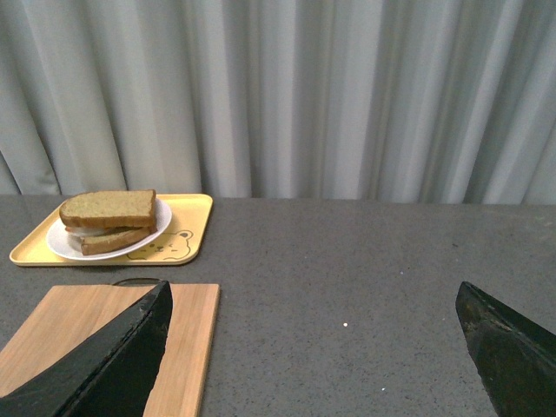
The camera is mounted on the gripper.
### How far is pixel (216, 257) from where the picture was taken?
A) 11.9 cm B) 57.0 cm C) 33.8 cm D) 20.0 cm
B)

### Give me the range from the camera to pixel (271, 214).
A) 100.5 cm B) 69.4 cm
B)

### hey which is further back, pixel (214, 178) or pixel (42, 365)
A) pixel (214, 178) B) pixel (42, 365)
A)

